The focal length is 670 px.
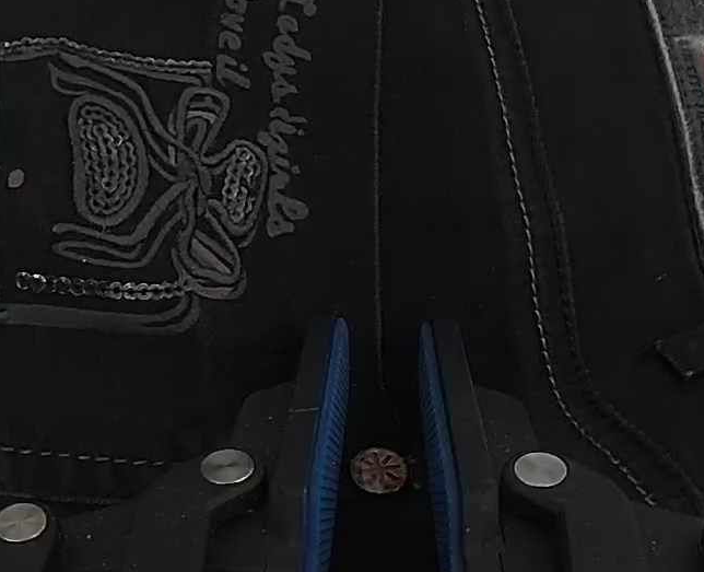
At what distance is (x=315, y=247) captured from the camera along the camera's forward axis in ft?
0.425

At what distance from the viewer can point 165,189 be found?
0.123 meters

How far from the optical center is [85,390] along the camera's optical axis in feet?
0.376

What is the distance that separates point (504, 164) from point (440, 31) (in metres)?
0.034

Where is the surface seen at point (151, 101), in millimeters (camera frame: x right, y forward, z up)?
(-40, 124, 35)

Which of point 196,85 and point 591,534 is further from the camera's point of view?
point 196,85

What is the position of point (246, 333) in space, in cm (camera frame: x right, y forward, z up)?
(-2.0, 12.4, -0.9)

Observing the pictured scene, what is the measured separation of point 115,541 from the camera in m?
0.074

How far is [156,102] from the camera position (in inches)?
4.91

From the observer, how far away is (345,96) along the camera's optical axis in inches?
5.32

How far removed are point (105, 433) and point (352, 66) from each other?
3.50 inches

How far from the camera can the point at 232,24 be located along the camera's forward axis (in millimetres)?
131

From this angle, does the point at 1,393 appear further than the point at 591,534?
Yes

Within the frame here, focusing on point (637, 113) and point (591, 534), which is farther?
point (637, 113)

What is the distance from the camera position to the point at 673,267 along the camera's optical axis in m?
0.143

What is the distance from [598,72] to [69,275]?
126 mm

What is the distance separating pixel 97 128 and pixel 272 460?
7.3cm

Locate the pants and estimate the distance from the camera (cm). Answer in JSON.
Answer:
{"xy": [290, 162], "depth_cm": 13.1}
